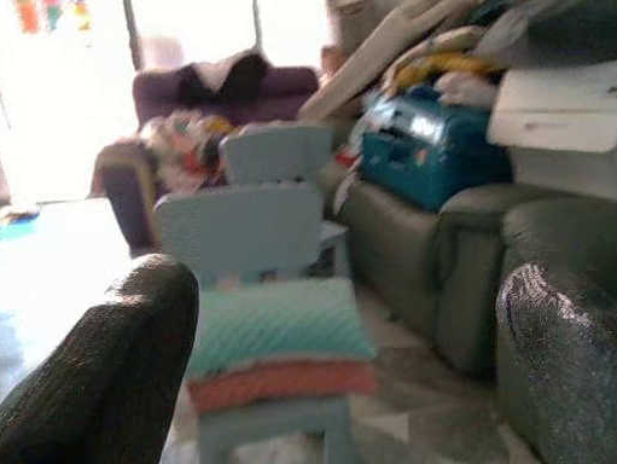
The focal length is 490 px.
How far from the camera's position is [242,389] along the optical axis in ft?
3.046

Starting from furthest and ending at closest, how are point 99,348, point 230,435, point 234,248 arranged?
point 234,248
point 230,435
point 99,348

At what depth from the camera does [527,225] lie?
102.4 cm

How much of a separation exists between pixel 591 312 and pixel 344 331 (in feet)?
2.899

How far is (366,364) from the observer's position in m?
0.952

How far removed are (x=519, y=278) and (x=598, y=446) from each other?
0.034 m

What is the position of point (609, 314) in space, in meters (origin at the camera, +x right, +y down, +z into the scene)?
(0.045, 0.012, 0.072)

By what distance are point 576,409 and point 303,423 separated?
0.931 m

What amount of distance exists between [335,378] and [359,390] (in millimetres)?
56

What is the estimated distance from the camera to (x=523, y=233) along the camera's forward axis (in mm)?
1016

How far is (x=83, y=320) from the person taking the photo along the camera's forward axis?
0.071 meters

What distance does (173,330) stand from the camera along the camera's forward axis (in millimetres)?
82

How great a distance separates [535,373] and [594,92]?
1.181 meters

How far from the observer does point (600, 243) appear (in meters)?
0.961

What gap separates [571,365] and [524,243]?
3.315 feet

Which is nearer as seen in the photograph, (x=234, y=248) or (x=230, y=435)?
(x=230, y=435)

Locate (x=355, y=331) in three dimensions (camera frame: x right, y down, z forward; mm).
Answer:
(91, 192, 945)

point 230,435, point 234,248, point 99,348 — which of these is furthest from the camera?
point 234,248

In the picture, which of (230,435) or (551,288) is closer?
(551,288)

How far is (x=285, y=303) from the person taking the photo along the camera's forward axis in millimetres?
976

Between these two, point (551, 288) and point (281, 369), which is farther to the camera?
point (281, 369)

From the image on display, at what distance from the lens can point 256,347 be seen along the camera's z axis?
2.999 ft

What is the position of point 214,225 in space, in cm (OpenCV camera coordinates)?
(-20.6, -1.5, 108.6)
